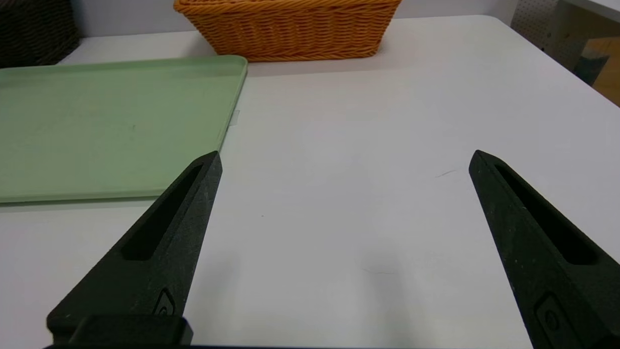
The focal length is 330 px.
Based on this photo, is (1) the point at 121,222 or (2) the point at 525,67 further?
(2) the point at 525,67

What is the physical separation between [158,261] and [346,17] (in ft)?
1.296

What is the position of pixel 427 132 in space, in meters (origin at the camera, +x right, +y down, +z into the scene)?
(0.113, -0.041, 0.311)

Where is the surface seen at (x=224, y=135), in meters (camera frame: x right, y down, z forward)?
(-0.086, -0.039, 0.330)

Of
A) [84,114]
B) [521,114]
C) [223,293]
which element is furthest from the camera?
[84,114]

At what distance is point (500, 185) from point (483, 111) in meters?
0.273

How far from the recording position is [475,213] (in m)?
0.235

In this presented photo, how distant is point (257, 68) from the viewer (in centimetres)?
44.5

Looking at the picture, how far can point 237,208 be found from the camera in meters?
0.255

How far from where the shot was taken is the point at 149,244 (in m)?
0.084

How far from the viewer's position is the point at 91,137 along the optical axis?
13.39 inches

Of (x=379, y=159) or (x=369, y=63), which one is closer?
(x=379, y=159)

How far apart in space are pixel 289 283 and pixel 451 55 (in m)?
0.388

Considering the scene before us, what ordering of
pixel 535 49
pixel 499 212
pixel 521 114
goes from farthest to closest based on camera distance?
1. pixel 535 49
2. pixel 521 114
3. pixel 499 212

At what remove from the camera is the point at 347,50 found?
0.444m

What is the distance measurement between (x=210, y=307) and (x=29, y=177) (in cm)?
23.3

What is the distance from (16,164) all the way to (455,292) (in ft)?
1.289

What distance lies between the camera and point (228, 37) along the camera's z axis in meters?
0.429

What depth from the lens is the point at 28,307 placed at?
20.4cm

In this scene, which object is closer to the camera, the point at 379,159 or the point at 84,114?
the point at 379,159

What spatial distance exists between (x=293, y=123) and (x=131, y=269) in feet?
0.914

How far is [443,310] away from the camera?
184 millimetres

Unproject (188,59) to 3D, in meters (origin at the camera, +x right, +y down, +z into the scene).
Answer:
(-0.169, -0.161, 0.455)
